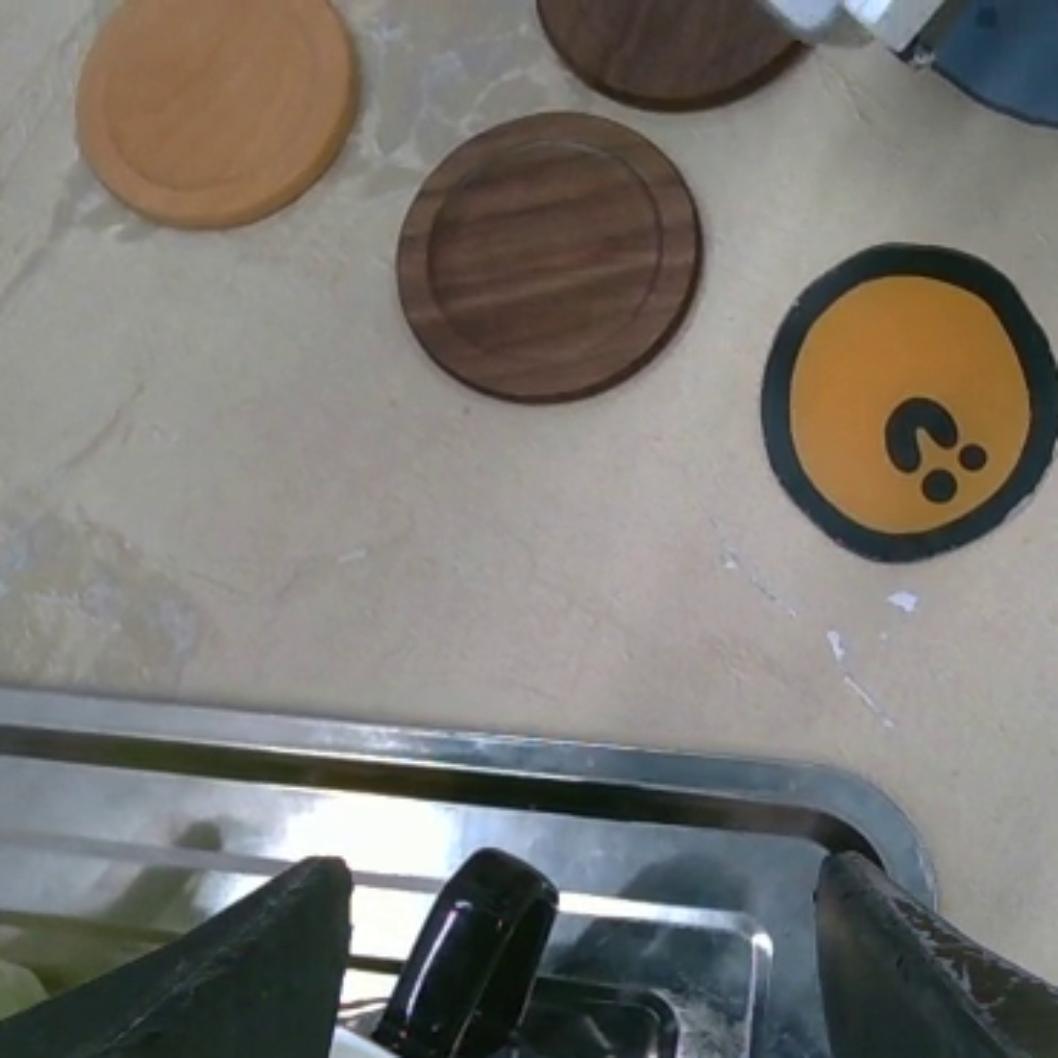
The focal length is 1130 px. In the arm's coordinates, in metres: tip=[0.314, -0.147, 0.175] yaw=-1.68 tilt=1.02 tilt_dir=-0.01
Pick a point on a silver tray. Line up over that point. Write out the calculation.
Silver tray: at (139, 814)
Spot straight below the gripper: (699, 892)
Offset right in the picture: about -0.160 m
Offset up in the picture: about 0.023 m
Picture right, in the arm's axes = (cos(yaw), sin(yaw)) = (cos(-1.68), sin(-1.68)) = (-0.109, -0.994)
Picture up, in the arm's axes = (-sin(yaw), cos(yaw)) = (0.994, -0.109)
Move = offset right * picture right + offset up * picture up = -0.160 * (-0.109, -0.994) + 0.023 * (0.994, -0.109) = (0.040, 0.157) m
Target = tip + move = (0.314, -0.147) + (0.040, 0.157) = (0.354, 0.010) m
Distance to move = sqrt(0.040^2 + 0.157^2) = 0.162 m
Lined up to begin with (within 0.02 m)? 0.162 >= 0.02, so no
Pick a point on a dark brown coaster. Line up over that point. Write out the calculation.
Dark brown coaster: at (650, 50)
Spot straight below the gripper: (699, 892)
Offset right in the picture: about -0.009 m
Offset up in the picture: about 0.246 m
Picture right, in the arm's axes = (cos(yaw), sin(yaw)) = (cos(-1.68), sin(-1.68)) = (-0.109, -0.994)
Picture up, in the arm's axes = (-sin(yaw), cos(yaw)) = (0.994, -0.109)
Move = offset right * picture right + offset up * picture up = -0.009 * (-0.109, -0.994) + 0.246 * (0.994, -0.109) = (0.246, -0.018) m
Target = tip + move = (0.314, -0.147) + (0.246, -0.018) = (0.560, -0.165) m
Distance to move = sqrt(0.246^2 + (-0.018)^2) = 0.247 m
Lined up to begin with (within 0.02 m)? 0.247 >= 0.02, so no
